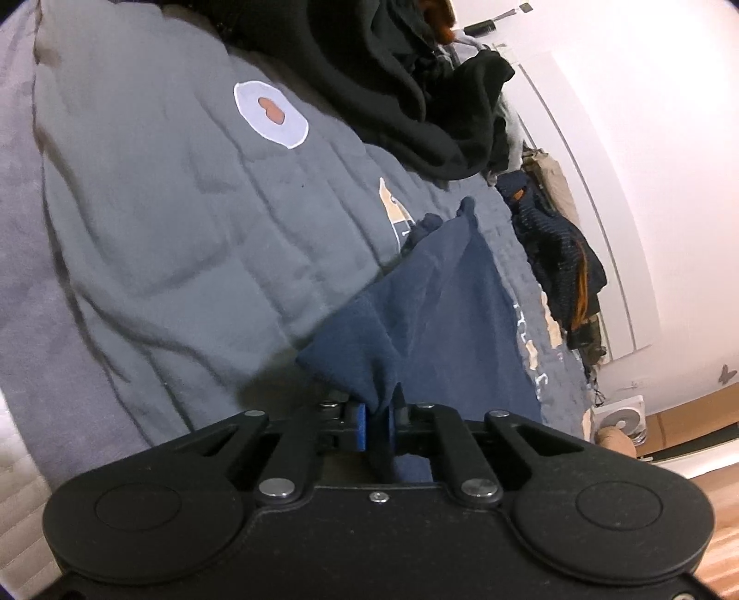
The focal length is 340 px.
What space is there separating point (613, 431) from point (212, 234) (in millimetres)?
2074

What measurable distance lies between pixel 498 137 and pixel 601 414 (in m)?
1.695

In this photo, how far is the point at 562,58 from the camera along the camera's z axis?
1.293 meters

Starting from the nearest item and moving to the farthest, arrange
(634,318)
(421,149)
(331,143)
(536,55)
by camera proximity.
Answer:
(331,143) → (421,149) → (536,55) → (634,318)

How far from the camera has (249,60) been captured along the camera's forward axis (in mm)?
214

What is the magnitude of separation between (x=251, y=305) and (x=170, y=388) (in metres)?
0.060

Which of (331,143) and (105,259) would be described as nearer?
(105,259)

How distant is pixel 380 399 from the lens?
0.441 ft

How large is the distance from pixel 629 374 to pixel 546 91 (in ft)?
5.725

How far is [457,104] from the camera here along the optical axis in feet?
1.451

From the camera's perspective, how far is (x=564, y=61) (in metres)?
1.296

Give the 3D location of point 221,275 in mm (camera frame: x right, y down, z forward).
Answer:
(-77, -14, 157)

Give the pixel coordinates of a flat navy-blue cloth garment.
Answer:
[443, 323]

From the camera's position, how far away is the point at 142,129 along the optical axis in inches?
5.16

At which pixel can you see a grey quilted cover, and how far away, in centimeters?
(175, 240), 14.0 centimeters

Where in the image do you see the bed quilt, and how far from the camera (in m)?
[161,221], 0.135 m

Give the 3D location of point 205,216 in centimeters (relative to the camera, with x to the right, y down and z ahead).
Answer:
(-8.8, -4.4, 15.5)

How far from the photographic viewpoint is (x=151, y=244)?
12.9 cm

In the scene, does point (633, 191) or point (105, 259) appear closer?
point (105, 259)

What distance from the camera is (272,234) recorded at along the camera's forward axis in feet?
0.622
